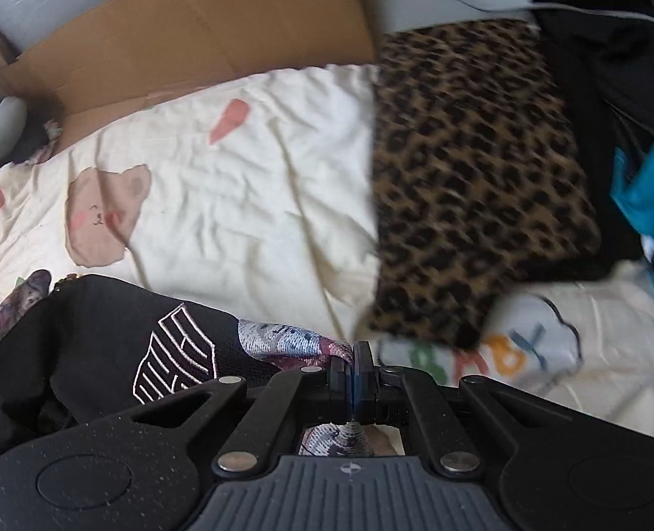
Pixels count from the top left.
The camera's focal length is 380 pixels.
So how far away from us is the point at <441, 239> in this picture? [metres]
Close to 0.310 m.
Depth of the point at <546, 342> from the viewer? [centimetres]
That's 27.9 cm.
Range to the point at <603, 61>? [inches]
It's 12.4 in away.
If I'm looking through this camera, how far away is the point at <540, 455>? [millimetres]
It's roughly 52 mm from the lens.
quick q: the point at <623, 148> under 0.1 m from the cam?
no
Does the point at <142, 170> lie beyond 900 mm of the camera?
no
